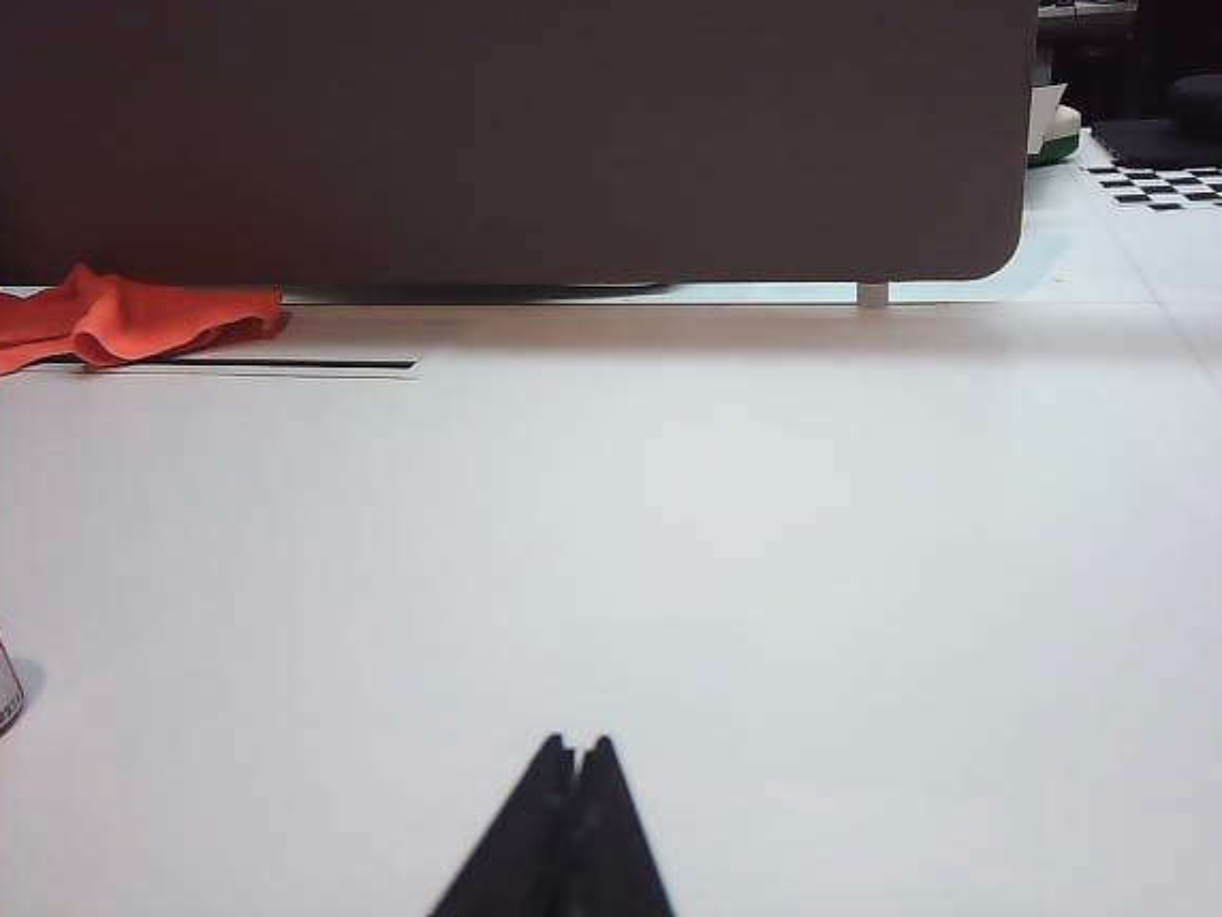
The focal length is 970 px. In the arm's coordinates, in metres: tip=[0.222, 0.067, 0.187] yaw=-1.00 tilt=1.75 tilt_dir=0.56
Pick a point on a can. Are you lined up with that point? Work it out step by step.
Can: at (1, 691)
Where the gripper would land, going straight down: below the picture
Offset right in the picture ≈ -0.260 m
Offset up in the picture ≈ 0.220 m
Picture right, in the arm's axes = (cos(yaw), sin(yaw)) = (cos(-1.00), sin(-1.00)) = (0.540, -0.841)
Picture up, in the arm's axes = (-sin(yaw), cos(yaw)) = (0.841, 0.540)
Move = offset right × picture right + offset up × picture up = -0.260 × (0.540, -0.841) + 0.220 × (0.841, 0.540) = (0.045, 0.337) m
New position = tip + move = (0.222, 0.067) + (0.045, 0.337) = (0.267, 0.404) m
Length of the move = √(0.045² + 0.337²) = 0.340 m
Lined up (within 0.02 m)? 0.340 ≥ 0.02, so no
